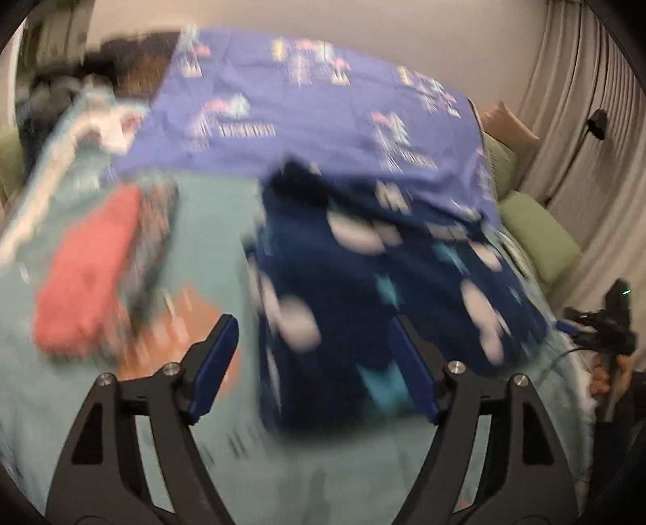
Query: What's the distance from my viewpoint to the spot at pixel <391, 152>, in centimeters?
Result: 75.4cm.
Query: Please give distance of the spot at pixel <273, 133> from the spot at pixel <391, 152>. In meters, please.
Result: 0.391m.
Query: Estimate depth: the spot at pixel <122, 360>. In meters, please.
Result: 0.177m.
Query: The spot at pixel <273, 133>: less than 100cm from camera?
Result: Yes.
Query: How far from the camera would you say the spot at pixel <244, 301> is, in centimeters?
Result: 24.2cm.
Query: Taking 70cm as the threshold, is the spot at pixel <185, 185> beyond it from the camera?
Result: No.
